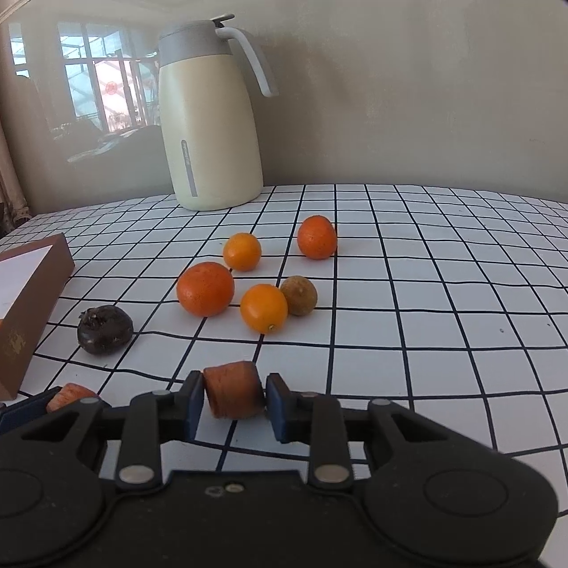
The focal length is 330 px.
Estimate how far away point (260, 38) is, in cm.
38.8
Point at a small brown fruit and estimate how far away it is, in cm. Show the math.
Pixel: (301, 293)
Edge pixels: (293, 276), (307, 314)
Size in the image = √((307 - 293)² + (314 - 276)²) = 40 px
Physical size ≈ 2.7 cm
Distance = focal length × physical size / size in the image = 330 × 2.7 / 40 = 22.3 cm
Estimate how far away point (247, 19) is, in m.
0.37
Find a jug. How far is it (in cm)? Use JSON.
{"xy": [210, 137], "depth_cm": 38.0}
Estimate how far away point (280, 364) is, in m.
0.20
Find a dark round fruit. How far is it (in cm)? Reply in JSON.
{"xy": [104, 327], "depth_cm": 21.7}
